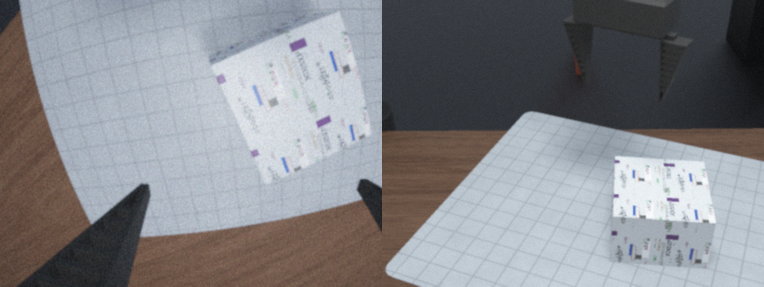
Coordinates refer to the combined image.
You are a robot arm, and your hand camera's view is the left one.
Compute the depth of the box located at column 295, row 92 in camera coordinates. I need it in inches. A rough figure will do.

8

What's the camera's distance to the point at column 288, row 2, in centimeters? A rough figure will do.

23

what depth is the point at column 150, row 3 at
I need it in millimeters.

243

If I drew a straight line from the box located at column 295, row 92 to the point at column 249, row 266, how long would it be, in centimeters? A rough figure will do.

33

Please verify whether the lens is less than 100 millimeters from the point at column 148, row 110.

No

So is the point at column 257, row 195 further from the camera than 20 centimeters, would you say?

Yes

